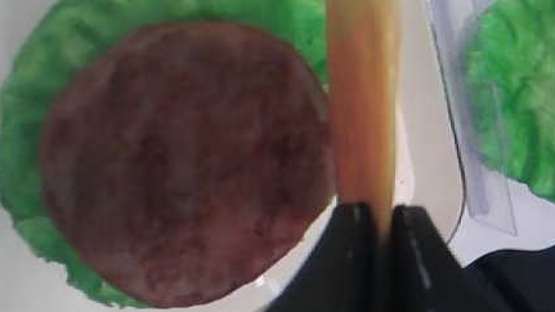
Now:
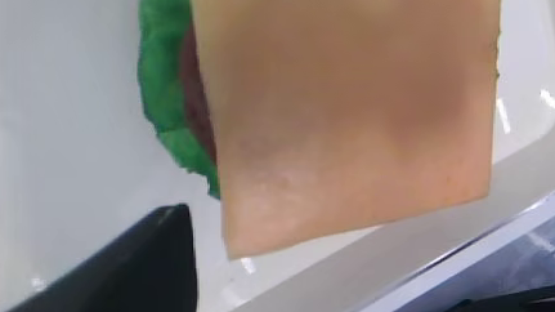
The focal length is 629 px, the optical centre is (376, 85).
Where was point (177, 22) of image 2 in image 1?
[38, 110]
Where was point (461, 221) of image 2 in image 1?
hidden
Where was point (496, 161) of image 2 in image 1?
hidden
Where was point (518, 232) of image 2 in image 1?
out of view
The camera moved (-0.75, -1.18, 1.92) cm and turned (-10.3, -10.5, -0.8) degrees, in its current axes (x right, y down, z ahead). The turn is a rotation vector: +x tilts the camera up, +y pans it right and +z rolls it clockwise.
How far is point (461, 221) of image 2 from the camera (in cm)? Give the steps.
Match in image 1: hidden, so can't triangulate
Estimated depth: about 25.3 cm
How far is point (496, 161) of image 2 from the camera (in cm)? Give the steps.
Match in image 1: hidden, so can't triangulate
Estimated depth: about 26.9 cm
